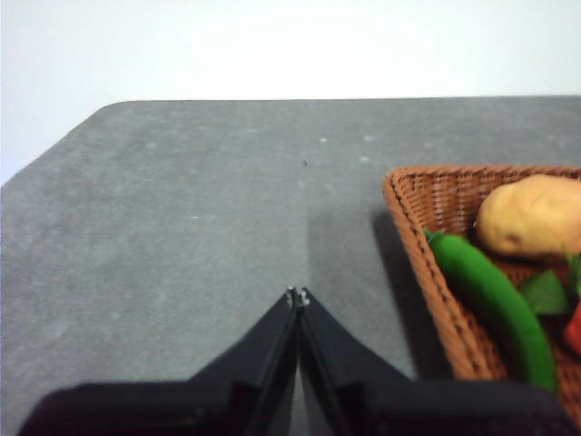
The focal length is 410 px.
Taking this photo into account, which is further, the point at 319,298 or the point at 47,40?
the point at 47,40

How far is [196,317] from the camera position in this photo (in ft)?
0.965

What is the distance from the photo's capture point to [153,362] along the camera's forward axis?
0.261 m

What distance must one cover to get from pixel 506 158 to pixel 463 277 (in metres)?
0.313

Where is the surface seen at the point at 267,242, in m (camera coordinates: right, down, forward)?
(-0.027, 0.021, 0.372)

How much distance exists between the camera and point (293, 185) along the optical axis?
0.465m

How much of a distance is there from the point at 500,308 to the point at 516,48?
2.033 feet

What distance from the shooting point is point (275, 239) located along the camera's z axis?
376 mm

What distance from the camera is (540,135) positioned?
586 mm

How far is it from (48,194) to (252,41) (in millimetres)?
408

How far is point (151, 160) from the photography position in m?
0.519

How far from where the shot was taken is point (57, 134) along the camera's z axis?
753mm

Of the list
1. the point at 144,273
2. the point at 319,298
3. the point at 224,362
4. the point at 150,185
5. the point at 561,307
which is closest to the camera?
the point at 224,362

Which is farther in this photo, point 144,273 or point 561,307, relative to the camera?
point 144,273

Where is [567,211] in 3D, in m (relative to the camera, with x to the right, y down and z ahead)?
(0.190, -0.005, 0.292)

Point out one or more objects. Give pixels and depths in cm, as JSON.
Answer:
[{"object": "green pepper", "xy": [494, 304], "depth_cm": 25.4}]

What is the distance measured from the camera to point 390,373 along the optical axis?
0.082 m

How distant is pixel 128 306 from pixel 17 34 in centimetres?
60.4
